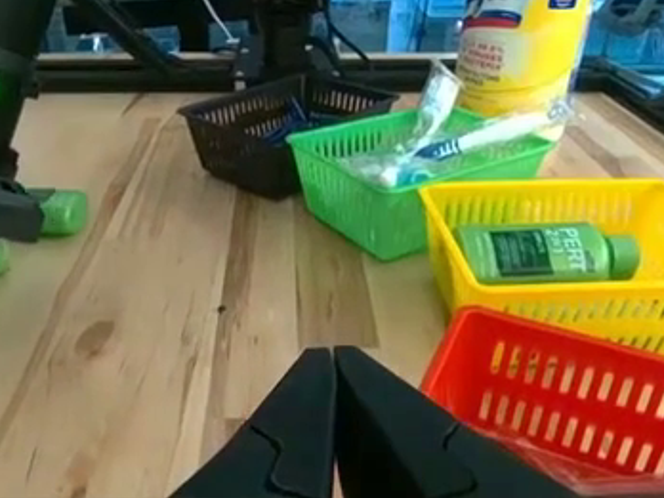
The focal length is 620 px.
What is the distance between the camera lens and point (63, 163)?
54.0 cm

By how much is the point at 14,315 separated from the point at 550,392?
287mm

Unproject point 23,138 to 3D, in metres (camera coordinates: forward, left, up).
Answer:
(0.590, 0.306, 0.110)

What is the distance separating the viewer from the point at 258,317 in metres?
0.353

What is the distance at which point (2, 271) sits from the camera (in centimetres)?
38.1

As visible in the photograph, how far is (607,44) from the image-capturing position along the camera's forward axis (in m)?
3.688

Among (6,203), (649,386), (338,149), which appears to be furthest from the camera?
(338,149)

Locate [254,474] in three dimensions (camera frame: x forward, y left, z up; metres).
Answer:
(0.061, 0.008, -0.023)

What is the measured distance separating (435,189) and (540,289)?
10.6 cm

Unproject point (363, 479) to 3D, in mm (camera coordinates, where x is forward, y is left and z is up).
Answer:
(81, -4, -30)

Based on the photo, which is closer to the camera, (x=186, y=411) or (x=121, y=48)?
(x=186, y=411)

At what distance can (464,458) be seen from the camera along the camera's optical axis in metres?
0.066

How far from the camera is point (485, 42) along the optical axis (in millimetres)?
565

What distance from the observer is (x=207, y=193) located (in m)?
0.491

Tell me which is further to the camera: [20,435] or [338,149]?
[338,149]

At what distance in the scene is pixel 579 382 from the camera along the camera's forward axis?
260 millimetres

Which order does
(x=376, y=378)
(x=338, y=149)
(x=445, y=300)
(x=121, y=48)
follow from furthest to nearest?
(x=121, y=48)
(x=338, y=149)
(x=445, y=300)
(x=376, y=378)

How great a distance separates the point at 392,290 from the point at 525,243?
8.5 centimetres

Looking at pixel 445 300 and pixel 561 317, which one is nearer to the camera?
pixel 561 317

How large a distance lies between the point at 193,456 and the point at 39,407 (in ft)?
0.278

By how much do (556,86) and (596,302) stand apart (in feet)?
1.097

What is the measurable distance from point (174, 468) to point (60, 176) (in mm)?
341

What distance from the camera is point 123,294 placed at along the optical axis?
367mm
